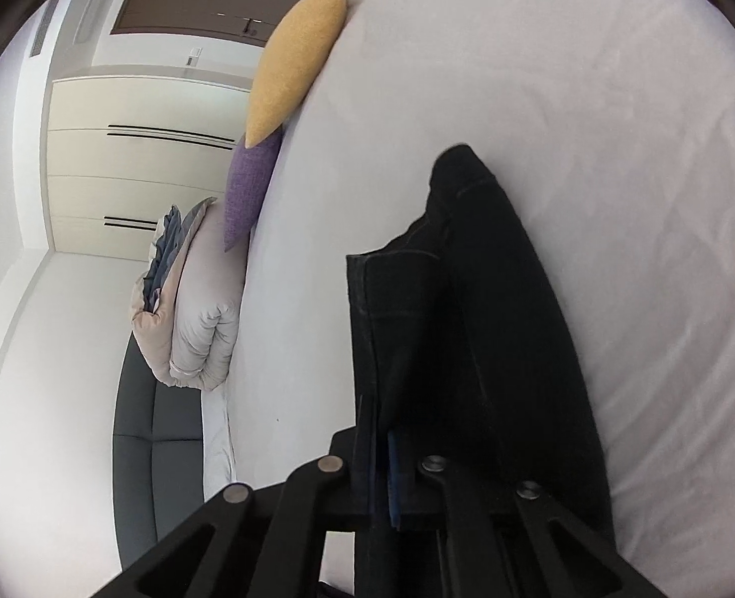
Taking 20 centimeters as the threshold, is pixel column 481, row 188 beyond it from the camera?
no

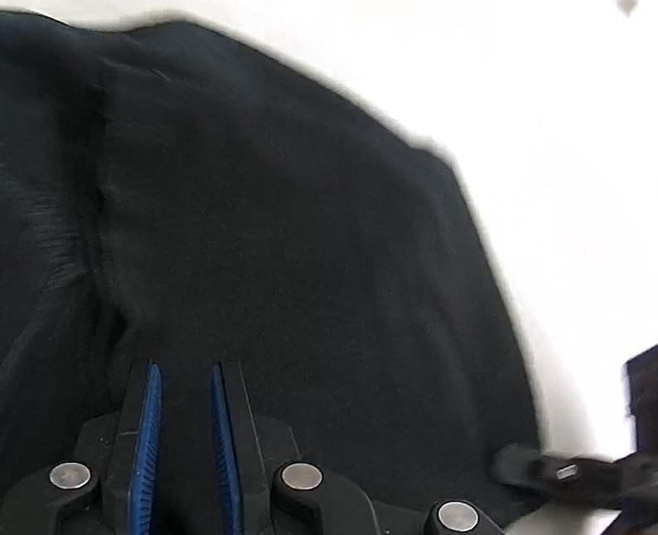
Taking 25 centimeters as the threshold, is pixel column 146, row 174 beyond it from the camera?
no

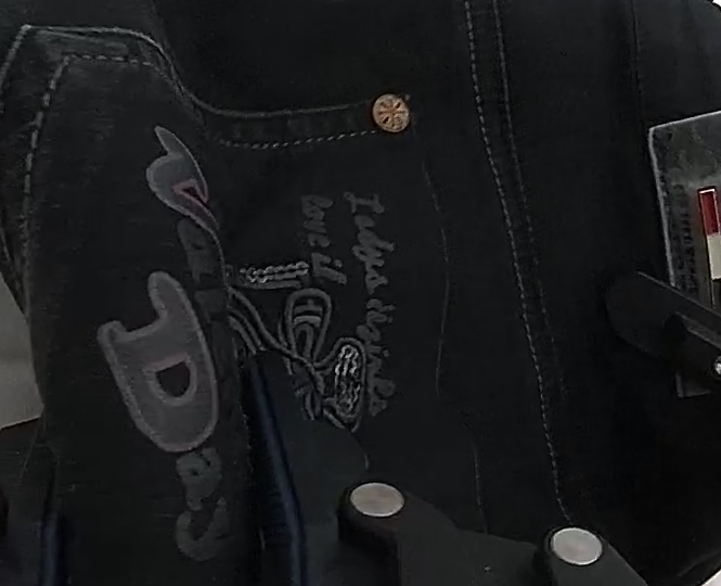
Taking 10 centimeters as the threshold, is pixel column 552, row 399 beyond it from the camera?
yes

